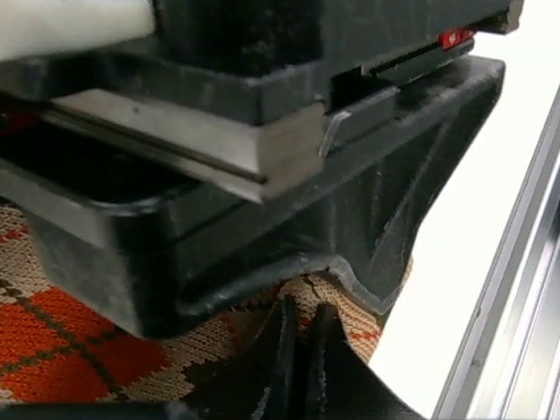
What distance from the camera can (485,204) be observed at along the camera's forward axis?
238 millimetres

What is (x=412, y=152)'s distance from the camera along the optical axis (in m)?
0.115

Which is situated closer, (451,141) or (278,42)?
(278,42)

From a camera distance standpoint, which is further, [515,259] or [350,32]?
[515,259]

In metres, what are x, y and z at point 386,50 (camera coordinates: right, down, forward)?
(0.013, -0.019, 0.064)

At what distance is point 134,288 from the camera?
0.173 feet

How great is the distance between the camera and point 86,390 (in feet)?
0.428

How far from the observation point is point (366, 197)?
11.0cm

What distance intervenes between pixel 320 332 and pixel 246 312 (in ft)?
0.141

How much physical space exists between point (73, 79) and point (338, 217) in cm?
6.0

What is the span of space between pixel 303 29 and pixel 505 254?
21.7 cm

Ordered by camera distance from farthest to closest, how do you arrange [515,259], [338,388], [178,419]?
1. [515,259]
2. [338,388]
3. [178,419]

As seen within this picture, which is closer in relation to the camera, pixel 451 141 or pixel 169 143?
pixel 169 143

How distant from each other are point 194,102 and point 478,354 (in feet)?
0.664

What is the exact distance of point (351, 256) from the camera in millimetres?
113

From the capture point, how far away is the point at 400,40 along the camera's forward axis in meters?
0.066

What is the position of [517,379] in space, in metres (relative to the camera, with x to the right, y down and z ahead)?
(0.106, 0.076, 0.216)

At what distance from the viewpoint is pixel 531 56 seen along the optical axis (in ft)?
0.962

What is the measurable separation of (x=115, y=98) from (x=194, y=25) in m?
0.012

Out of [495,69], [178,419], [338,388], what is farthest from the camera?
[495,69]

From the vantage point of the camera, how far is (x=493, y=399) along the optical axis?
207 millimetres

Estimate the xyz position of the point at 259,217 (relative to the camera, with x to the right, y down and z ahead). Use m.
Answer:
(-0.002, 0.001, 0.061)

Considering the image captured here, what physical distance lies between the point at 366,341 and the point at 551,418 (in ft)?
0.431
